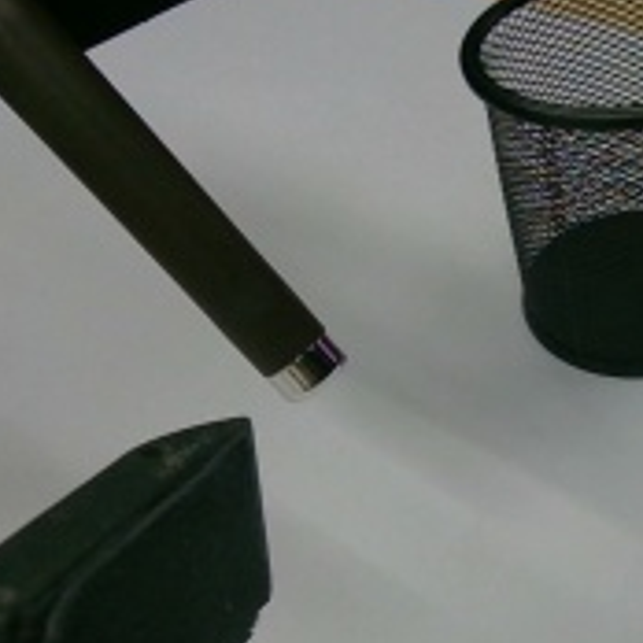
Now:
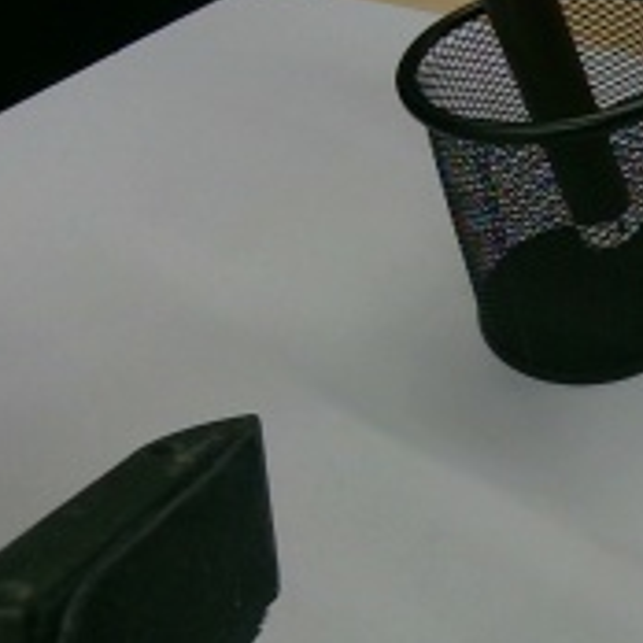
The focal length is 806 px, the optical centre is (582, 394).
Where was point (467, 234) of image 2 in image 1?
[517, 211]
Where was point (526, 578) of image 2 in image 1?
[572, 572]
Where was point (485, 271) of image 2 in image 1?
[535, 250]
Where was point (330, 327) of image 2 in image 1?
[368, 309]
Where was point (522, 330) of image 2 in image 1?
[571, 319]
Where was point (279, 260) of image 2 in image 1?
[315, 239]
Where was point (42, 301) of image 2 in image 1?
[73, 273]
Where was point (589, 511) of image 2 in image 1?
[636, 507]
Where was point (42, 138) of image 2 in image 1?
hidden
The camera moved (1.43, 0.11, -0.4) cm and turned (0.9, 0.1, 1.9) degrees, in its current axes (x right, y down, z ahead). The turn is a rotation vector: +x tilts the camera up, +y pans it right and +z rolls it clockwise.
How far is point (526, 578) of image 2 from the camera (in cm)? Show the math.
In image 1: (572, 572)
Lens distortion: small
With the camera's turn undone = (572, 572) rotated by (-0.9, -0.1, -1.9) degrees = (577, 586)
Shift in x = 577 − 526 = 51 px
Pixels from centre = 577 − 582 = -5 px
Depth = (focal length × move right − pixels from centre × move ahead) / shift = (806 × 1.43 − (-5) × (-0.4)) / 51 = (1152.58 − 2) / 51 = 1150.58 / 51 = 22.6 cm
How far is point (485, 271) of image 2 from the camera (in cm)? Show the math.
In image 1: (535, 250)
Lens distortion: small
With the camera's turn undone = (535, 250) rotated by (-0.9, -0.1, -1.9) degrees = (529, 265)
Shift in x = 529 − 485 = 44 px
Pixels from centre = 529 − 582 = -53 px
Depth = (focal length × move right − pixels from centre × move ahead) / shift = (806 × 1.43 − (-53) × (-0.4)) / 44 = (1152.58 − 21.2) / 44 = 1131.38 / 44 = 25.7 cm
